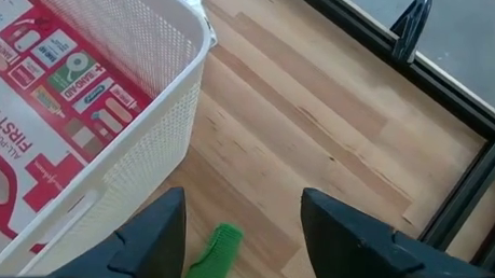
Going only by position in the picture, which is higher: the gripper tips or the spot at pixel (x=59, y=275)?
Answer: The gripper tips
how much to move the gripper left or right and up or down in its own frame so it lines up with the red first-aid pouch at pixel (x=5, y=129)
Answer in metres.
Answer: 0.186 m left; 0.037 m down
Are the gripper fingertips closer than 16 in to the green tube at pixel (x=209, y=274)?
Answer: Yes
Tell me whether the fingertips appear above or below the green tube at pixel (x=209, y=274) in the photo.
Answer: Above
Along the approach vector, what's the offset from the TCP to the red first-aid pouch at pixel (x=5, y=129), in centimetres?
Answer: 17.8 cm
